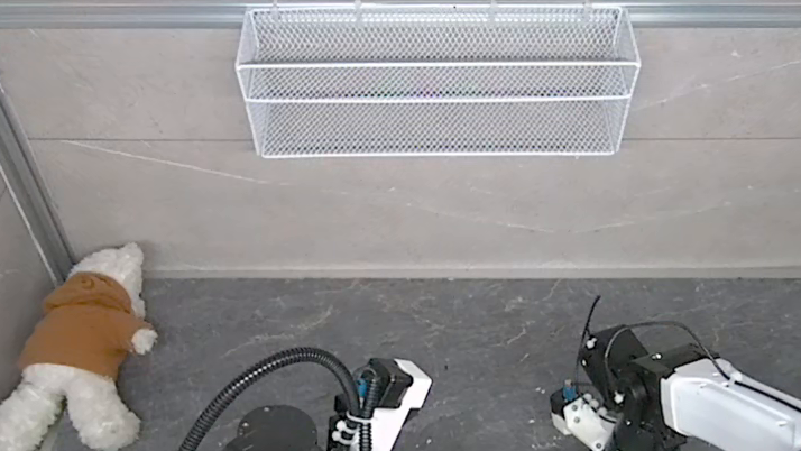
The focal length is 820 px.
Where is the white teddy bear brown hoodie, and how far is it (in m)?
(85, 329), 1.070 m
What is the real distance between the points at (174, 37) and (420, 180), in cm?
36.5
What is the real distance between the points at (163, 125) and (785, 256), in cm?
92.9
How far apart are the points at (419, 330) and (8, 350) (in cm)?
54.4
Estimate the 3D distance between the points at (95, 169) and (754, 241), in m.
0.955
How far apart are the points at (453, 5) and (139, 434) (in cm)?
64.5
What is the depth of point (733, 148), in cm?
109.9
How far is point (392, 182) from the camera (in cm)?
114.3
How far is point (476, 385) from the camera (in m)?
1.106
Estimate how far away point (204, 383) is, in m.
1.107
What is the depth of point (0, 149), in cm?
105.2
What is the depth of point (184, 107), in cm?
104.8
